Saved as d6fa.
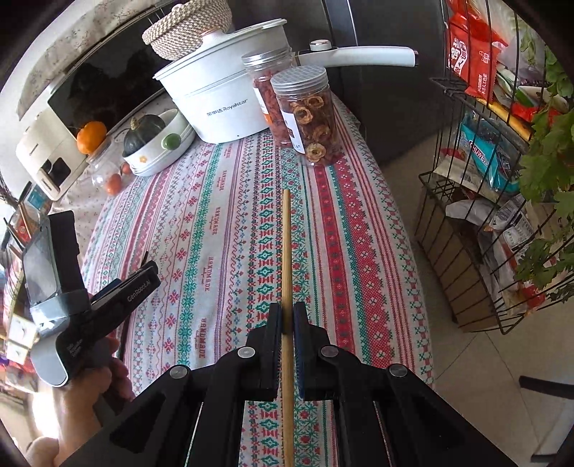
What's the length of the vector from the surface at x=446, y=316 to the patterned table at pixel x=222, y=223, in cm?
48.1 cm
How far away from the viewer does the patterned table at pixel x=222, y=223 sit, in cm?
25.7 cm
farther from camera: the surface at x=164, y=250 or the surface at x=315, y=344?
the surface at x=164, y=250
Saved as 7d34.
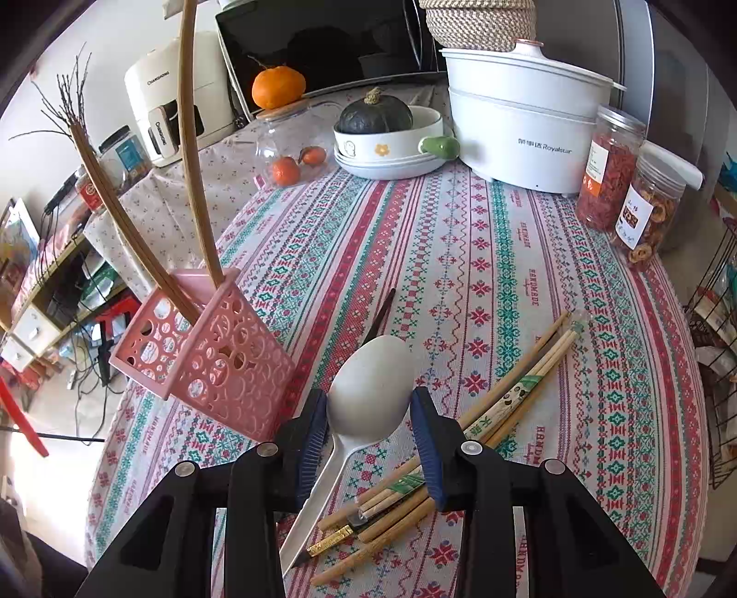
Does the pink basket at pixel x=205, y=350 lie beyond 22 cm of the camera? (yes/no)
no
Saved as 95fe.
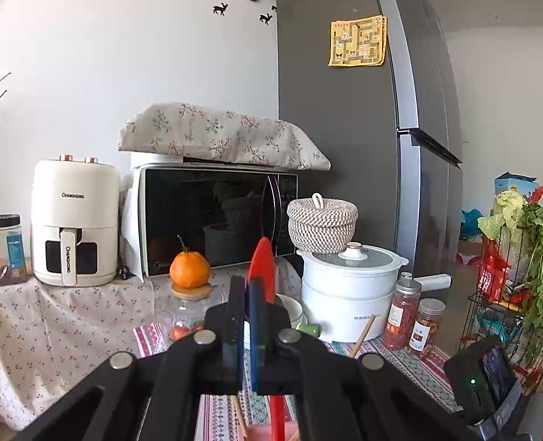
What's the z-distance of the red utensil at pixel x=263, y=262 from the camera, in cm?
15.2 cm
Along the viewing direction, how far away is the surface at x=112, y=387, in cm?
4.7 cm
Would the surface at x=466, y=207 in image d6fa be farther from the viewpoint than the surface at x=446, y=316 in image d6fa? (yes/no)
no
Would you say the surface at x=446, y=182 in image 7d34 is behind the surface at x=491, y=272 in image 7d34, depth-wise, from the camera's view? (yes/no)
yes
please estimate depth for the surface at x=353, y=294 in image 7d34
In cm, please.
24.0 cm
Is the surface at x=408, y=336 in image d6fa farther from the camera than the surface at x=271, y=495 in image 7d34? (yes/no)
yes
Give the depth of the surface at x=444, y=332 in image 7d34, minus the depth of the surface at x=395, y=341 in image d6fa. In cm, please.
5.9 cm
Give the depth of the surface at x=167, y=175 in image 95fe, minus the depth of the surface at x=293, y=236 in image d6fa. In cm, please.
31.3 cm
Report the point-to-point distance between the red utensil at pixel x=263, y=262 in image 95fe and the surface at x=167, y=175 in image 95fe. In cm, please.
45.5 cm
